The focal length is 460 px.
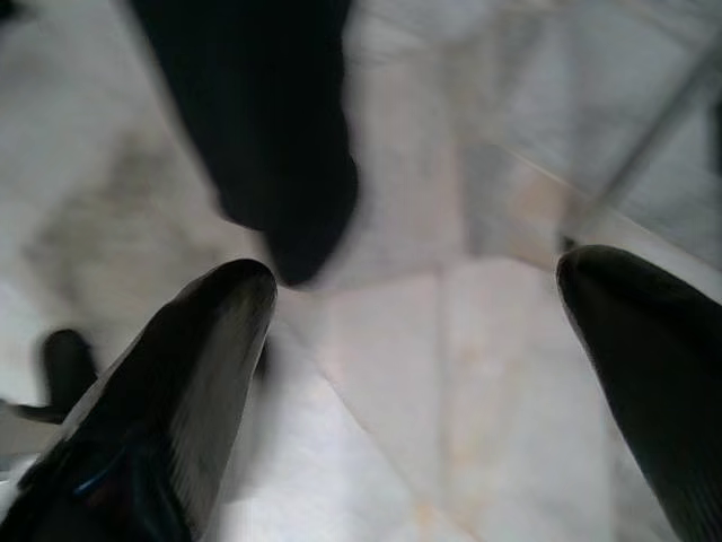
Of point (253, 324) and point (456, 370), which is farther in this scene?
point (456, 370)

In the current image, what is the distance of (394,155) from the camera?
659 millimetres

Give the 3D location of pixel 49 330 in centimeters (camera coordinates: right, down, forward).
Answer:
(-42.2, 8.7, 61.4)

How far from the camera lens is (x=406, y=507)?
647 millimetres

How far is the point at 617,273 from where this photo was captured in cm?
8.3

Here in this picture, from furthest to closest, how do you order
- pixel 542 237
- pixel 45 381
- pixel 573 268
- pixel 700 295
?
pixel 542 237 → pixel 45 381 → pixel 573 268 → pixel 700 295

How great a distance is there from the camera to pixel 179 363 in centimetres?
6.2

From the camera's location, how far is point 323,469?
638 mm

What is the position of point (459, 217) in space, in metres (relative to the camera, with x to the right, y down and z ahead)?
(0.142, -0.070, 0.660)

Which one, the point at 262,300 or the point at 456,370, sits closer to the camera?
the point at 262,300

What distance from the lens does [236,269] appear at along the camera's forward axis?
0.305ft

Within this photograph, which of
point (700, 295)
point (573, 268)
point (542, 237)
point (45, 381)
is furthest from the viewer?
point (542, 237)

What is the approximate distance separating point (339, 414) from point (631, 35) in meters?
0.836

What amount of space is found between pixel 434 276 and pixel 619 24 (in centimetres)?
60.4

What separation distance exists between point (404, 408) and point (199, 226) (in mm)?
381

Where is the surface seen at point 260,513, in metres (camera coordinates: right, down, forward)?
(-0.140, 0.342, 0.630)

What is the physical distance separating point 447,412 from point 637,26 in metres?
0.776

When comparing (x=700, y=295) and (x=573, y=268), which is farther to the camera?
(x=573, y=268)

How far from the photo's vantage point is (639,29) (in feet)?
2.738

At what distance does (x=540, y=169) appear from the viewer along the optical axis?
25.93 inches

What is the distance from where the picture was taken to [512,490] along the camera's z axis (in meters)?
0.663

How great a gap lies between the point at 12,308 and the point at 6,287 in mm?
31
